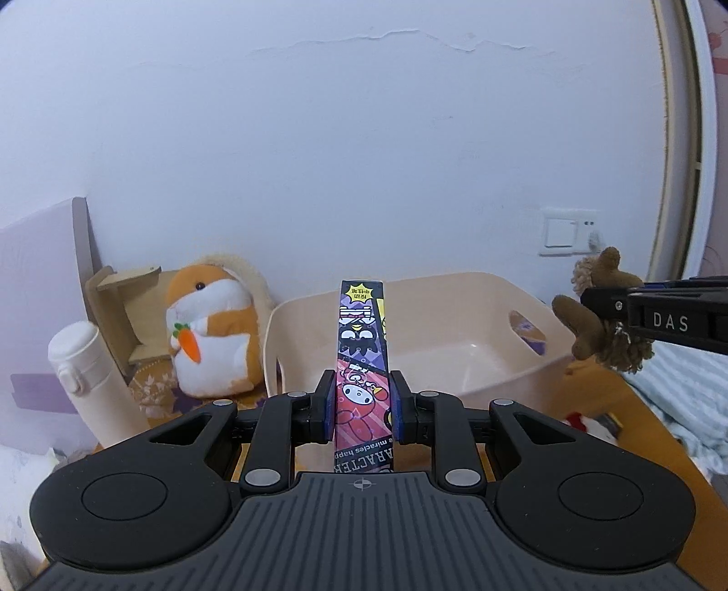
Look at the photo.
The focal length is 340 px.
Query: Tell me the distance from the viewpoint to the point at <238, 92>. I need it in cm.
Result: Approx. 39.8cm
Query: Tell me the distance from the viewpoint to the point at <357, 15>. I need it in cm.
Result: Approx. 36.4cm
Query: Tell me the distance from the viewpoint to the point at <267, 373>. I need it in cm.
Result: Approx. 28.1cm
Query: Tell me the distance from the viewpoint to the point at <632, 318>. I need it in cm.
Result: Approx. 13.8cm
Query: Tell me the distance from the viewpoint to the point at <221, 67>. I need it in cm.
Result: Approx. 37.5cm
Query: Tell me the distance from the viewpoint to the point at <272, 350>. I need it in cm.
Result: Approx. 34.2cm
